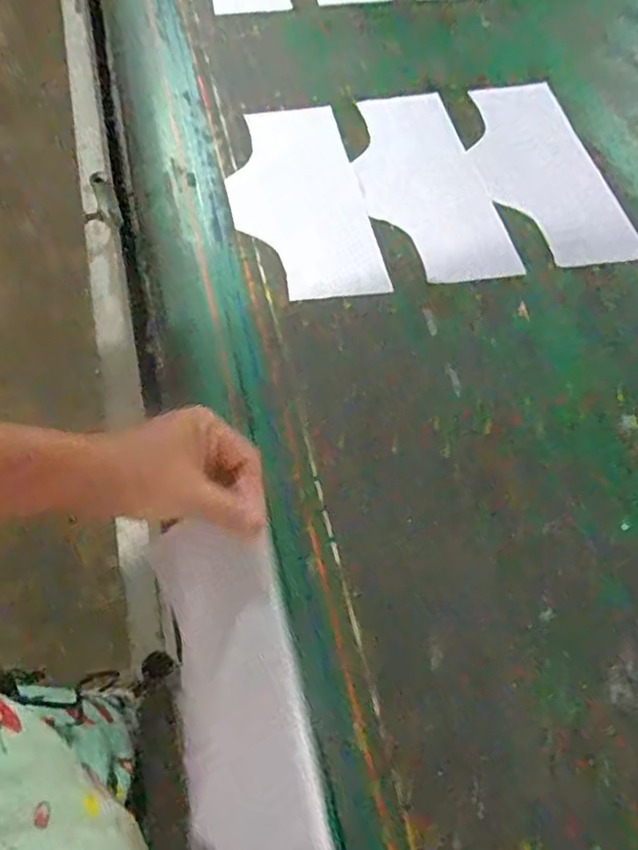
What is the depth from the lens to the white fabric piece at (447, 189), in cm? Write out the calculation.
Edge pixels: (378, 100), (466, 282)
Actual span across the line of sight ~ 24.3 cm
Span in the image = sqrt((466 - 378)**2 + (282 - 100)**2) = 202 px
Focal length ~ 640 px
Depth = focal length * actual span / span in the image = 640 * 24.3 / 202 = 77.0 cm
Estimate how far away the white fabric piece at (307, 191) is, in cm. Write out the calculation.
Edge pixels: (264, 112), (324, 299)
Actual span across the line of sight ~ 23.1 cm
Span in the image = sqrt((324 - 264)**2 + (299 - 112)**2) = 196 px
Depth = focal length * actual span / span in the image = 640 * 23.1 / 196 = 75.4 cm
